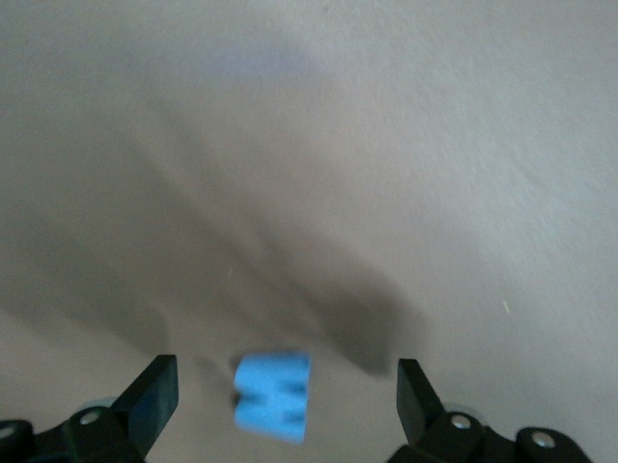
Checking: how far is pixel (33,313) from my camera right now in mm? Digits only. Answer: 160
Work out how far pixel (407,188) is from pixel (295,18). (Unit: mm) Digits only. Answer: 68
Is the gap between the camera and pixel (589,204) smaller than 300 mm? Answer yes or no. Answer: yes
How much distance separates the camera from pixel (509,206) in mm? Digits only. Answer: 132
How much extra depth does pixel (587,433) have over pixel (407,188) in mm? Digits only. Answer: 22
